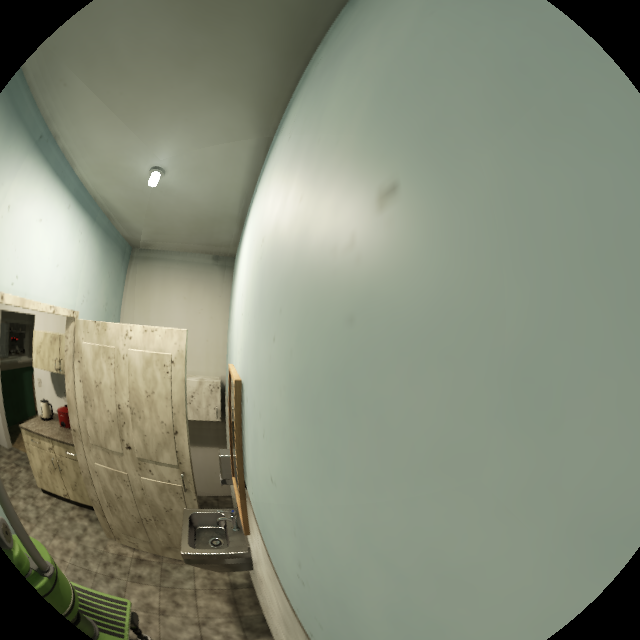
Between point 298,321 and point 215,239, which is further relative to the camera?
point 215,239

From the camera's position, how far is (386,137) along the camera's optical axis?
0.126 meters

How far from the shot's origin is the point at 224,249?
2.337 metres

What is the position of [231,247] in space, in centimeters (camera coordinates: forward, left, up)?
(228.9, 93.1, 76.3)

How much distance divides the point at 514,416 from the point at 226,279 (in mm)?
2777

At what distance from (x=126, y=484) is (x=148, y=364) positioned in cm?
103.1

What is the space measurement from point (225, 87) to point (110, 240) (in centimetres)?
185.8

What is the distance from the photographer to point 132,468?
1075mm

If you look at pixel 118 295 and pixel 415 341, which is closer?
pixel 415 341

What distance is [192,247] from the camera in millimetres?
2232

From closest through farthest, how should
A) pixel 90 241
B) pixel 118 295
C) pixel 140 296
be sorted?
pixel 90 241 → pixel 118 295 → pixel 140 296

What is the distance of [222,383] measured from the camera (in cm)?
243.4

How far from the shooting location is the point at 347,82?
0.187 m

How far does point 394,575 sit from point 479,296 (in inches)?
6.30

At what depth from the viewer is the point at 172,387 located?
4.070 feet

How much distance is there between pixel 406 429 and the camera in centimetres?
10.0

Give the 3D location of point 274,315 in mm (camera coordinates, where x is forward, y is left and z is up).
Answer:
(368, 72, 7)

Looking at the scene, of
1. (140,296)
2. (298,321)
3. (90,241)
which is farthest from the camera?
(140,296)

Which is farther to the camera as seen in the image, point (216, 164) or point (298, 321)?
point (216, 164)

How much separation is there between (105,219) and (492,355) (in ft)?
8.056

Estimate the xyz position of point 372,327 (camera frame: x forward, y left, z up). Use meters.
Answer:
(0.135, -0.030, -0.004)

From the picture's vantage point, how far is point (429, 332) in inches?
3.76

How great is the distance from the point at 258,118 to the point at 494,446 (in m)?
1.208
